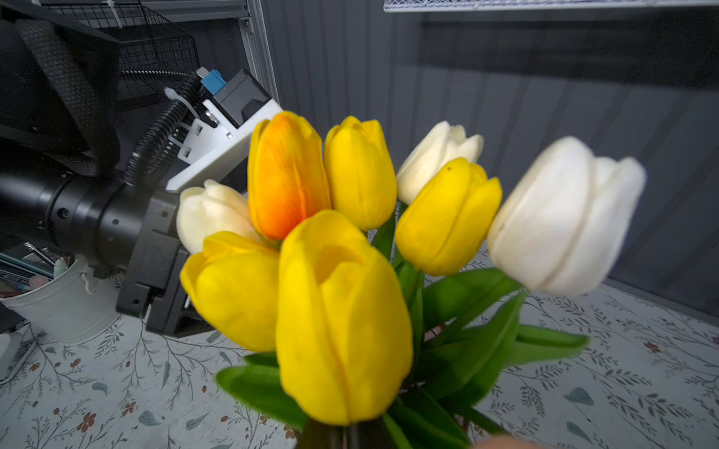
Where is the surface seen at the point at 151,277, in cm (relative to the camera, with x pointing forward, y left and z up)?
(12.3, 9.6, -2.6)

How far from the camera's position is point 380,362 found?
0.221 ft

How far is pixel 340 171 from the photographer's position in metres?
0.11

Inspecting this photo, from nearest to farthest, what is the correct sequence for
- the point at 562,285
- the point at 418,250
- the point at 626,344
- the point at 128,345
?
the point at 562,285 → the point at 418,250 → the point at 626,344 → the point at 128,345

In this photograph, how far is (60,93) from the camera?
0.12m

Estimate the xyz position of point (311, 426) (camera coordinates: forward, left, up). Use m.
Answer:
(0.061, 0.009, -0.047)

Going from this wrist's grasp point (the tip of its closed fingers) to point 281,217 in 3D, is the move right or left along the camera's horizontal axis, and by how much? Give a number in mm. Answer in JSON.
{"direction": "left", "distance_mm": 25}

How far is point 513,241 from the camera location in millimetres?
81

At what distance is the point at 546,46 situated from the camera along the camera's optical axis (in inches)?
13.74

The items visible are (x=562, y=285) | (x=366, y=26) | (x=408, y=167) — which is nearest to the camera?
(x=562, y=285)

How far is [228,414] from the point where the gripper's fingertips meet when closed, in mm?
310

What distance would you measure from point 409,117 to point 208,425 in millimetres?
553

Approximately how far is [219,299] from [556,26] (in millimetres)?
486

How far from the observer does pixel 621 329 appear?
349mm

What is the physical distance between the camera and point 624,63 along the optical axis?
1.030 ft

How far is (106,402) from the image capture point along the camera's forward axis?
1.067 feet

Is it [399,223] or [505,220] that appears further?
[399,223]

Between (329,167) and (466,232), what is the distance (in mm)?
59

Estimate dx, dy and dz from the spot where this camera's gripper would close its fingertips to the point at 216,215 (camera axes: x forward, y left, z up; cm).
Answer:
(1.3, 5.7, 5.3)

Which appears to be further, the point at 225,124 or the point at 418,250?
the point at 225,124

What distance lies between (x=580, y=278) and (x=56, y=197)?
0.23 m

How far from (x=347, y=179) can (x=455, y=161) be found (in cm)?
4.3

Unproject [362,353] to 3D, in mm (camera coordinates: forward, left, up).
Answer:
(65, -4, -32)

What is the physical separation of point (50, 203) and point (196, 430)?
11.53 inches

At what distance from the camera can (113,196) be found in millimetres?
141

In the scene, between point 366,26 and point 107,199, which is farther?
point 366,26

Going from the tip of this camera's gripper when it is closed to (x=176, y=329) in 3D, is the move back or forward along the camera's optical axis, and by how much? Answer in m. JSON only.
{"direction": "forward", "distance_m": 0.031}
